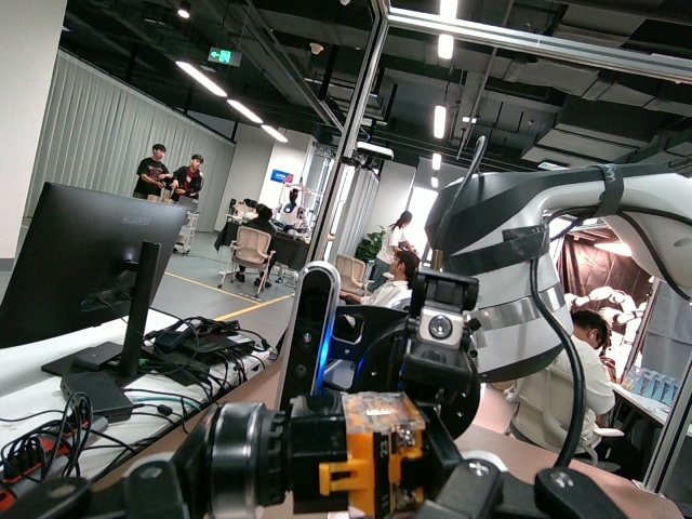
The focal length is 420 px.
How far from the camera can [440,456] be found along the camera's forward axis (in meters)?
0.116

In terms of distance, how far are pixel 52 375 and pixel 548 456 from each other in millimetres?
1347

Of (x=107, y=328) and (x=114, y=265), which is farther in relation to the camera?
(x=107, y=328)

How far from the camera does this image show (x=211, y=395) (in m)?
1.027

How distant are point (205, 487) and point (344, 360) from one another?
168 mm

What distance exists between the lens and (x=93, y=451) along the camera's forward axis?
70.6 cm

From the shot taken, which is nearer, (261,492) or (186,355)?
(261,492)

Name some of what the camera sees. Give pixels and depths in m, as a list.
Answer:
- switch (368, 448): 0.116 m

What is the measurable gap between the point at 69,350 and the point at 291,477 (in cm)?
117.1

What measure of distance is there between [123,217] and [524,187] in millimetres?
863

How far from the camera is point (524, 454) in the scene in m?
1.230

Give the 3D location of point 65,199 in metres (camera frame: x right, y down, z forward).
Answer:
(-0.511, -0.117, 0.747)

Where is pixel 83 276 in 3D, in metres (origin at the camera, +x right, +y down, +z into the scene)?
(-0.561, 0.025, 0.878)

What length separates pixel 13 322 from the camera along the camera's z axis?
0.756 meters

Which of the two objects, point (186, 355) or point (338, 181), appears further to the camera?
point (338, 181)

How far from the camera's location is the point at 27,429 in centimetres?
72.0

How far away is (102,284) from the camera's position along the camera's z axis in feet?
3.111

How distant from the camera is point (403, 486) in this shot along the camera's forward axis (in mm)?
117
